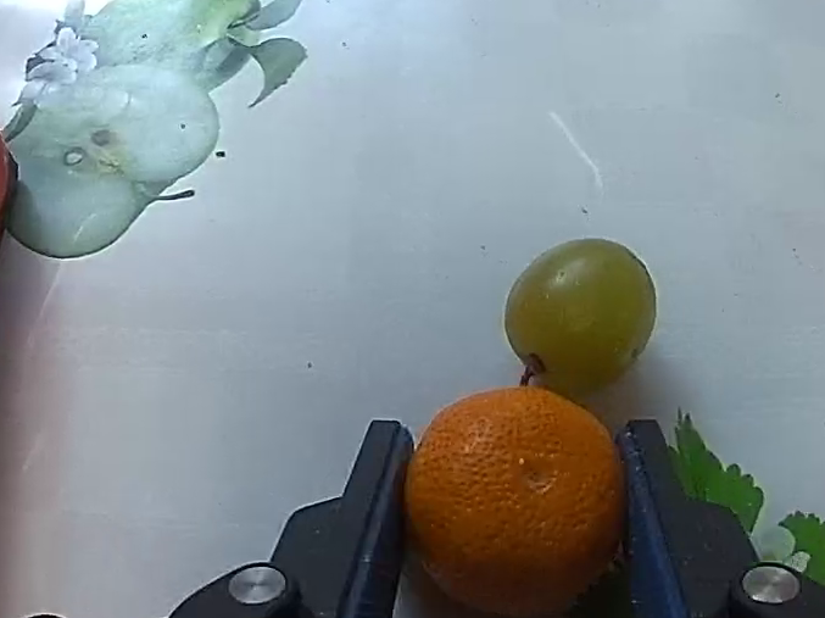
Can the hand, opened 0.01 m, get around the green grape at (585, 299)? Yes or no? No
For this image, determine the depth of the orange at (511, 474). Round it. 10 cm
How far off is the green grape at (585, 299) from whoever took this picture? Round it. 13 cm
